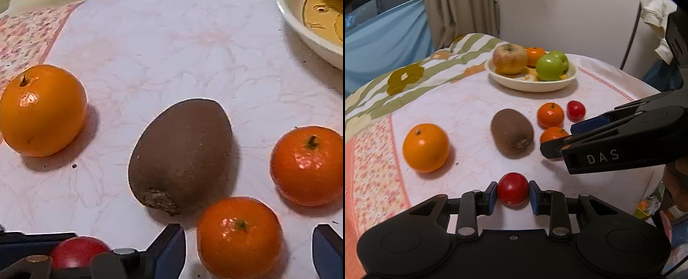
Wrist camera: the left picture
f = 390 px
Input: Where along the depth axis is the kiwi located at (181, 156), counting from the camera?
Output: 7.2 in
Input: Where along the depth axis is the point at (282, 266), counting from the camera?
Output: 6.6 in
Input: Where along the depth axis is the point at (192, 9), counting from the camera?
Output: 12.9 in
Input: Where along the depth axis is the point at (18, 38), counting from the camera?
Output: 15.7 in
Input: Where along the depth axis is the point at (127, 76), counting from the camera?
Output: 11.4 in
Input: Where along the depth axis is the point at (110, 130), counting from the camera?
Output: 10.2 in
